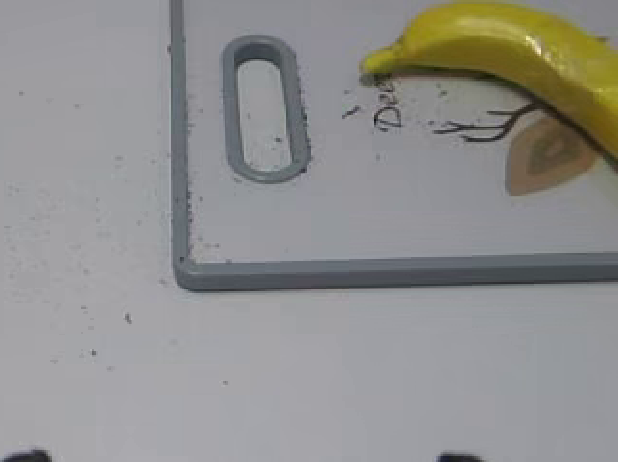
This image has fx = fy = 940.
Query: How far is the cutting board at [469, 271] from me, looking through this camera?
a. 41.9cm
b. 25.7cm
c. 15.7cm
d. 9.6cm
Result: a
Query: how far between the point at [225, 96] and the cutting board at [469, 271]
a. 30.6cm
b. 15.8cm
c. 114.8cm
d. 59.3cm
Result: b
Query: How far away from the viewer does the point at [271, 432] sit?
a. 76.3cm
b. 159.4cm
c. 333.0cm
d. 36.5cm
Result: d
